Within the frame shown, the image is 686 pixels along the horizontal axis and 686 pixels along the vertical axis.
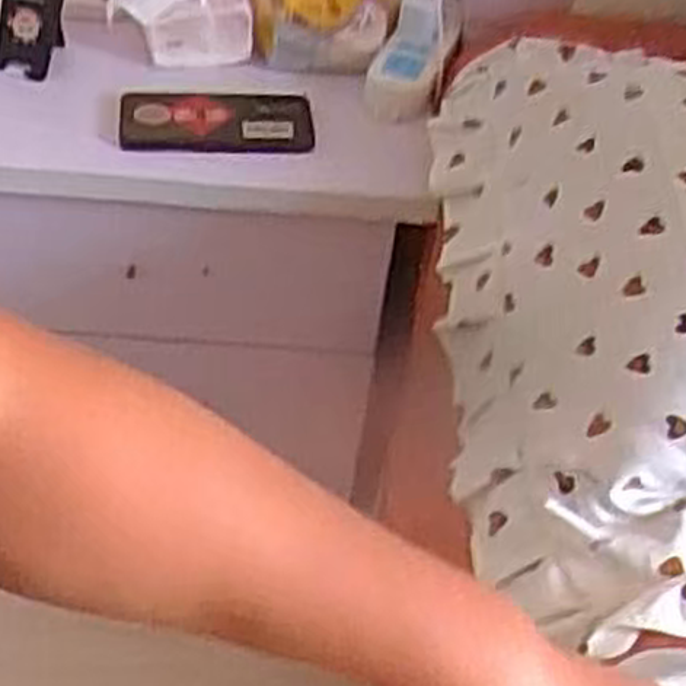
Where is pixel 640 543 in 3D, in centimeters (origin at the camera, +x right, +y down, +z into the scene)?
(16.8, 11.4, 65.7)

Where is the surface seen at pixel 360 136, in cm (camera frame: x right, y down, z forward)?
(1.5, -17.8, 99.0)

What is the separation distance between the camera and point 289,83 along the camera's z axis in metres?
1.019

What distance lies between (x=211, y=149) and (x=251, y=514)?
2.072 ft

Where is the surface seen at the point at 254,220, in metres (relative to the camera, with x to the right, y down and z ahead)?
(-0.074, -0.102, 0.951)

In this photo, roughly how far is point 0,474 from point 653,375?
46.7 centimetres

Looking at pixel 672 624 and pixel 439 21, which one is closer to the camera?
pixel 672 624

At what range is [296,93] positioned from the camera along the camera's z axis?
3.371 ft

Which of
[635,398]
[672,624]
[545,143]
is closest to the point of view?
[672,624]

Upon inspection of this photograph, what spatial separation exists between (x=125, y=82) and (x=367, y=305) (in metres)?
0.292

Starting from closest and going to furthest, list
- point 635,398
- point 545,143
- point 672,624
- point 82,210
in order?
1. point 672,624
2. point 635,398
3. point 545,143
4. point 82,210

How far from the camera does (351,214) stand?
3.095 feet

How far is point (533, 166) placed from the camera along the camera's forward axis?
2.758 feet

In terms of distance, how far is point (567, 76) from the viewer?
0.892m

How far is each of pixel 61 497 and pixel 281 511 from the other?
71 millimetres

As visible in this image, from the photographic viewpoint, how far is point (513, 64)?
0.956 metres

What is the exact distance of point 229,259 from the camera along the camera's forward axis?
98.0cm

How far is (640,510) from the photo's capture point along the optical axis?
0.678 meters

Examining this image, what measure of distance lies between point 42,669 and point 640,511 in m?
0.583

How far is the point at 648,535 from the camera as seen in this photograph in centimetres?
66.0

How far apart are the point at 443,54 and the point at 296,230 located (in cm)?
22.0

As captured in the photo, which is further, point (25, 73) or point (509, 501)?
point (25, 73)

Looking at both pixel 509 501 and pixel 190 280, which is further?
pixel 190 280
